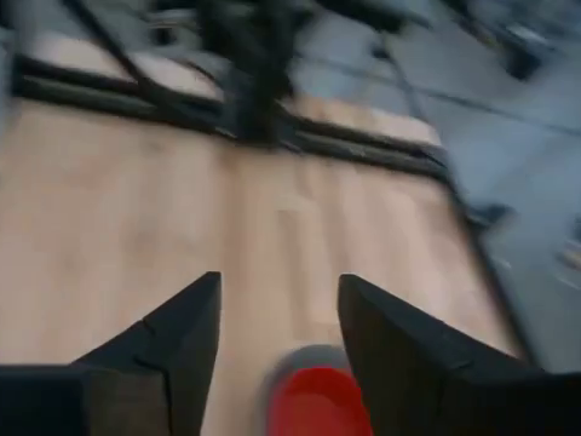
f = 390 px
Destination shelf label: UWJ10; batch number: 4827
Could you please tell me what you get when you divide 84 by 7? Dividing 84 by 7 gives 12.
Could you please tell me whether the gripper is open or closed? The gripper is open.
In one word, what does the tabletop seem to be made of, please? Wood
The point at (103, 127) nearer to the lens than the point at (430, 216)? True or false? True.
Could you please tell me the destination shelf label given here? UWJ10
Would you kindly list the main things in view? Gripper fingers, red and grey round items, table, dark frame
